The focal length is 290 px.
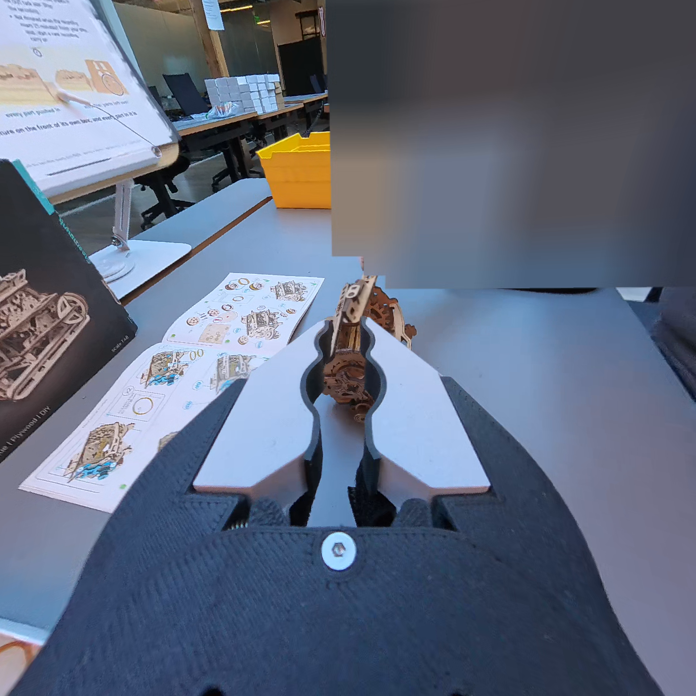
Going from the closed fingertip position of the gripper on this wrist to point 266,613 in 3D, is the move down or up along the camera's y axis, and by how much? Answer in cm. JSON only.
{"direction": "down", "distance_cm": 5.4}

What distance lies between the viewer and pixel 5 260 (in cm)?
21.2

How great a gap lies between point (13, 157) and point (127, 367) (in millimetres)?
222

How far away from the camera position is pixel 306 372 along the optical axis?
0.098 metres

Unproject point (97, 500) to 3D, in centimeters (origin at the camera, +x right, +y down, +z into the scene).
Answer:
(-16.8, 10.3, 19.6)

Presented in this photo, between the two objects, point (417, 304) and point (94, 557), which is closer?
point (94, 557)

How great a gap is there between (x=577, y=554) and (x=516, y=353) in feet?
0.813

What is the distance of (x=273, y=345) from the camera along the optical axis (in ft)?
0.965

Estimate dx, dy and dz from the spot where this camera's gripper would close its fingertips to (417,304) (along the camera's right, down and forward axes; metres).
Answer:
(0.080, -0.036, 0.184)

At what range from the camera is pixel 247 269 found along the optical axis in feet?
1.389

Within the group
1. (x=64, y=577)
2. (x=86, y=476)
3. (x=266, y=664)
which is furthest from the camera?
(x=86, y=476)

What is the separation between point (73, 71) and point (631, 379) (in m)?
0.647

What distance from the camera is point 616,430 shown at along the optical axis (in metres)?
0.209

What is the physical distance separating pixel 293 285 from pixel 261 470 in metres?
0.340

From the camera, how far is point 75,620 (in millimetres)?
46

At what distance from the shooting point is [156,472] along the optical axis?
0.220ft

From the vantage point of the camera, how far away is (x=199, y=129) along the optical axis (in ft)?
6.616

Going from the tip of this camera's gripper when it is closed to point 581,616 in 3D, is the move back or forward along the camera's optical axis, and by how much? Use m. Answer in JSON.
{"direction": "back", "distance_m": 0.107}

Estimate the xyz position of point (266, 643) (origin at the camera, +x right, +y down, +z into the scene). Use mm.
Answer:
(-11, 41, 41)

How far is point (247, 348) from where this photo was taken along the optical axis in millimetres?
295

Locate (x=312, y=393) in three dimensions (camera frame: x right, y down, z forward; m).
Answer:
(-0.013, 0.016, 0.104)

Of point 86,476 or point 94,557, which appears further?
point 86,476

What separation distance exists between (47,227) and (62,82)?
8.76 inches

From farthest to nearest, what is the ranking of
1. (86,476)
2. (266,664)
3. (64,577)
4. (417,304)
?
1. (417,304)
2. (86,476)
3. (64,577)
4. (266,664)

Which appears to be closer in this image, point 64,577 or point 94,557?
point 94,557

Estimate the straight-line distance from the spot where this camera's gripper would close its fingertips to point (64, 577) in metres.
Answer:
0.216

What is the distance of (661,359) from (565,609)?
1.036 ft
